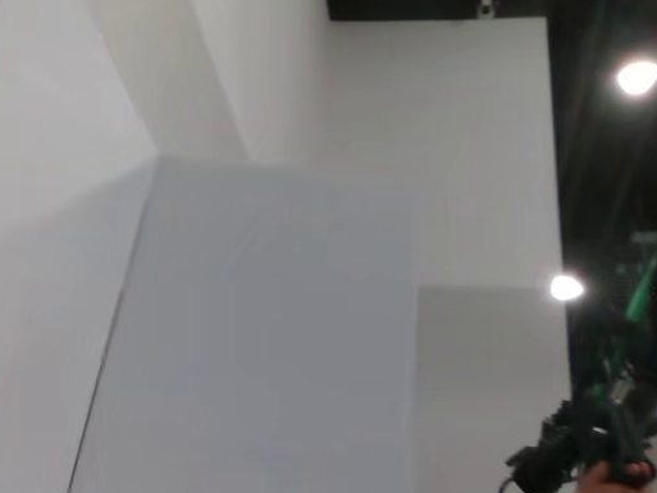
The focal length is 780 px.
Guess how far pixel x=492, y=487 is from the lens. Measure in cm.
Roughly 189.9 cm.
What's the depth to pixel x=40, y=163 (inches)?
About 32.7 in.
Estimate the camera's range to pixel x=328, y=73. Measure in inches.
The camera is 107.8 in from pixel x=328, y=73.
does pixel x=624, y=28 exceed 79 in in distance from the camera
Yes
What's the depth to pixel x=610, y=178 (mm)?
Depth: 4608 mm.
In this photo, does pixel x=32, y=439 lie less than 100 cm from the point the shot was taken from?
Yes
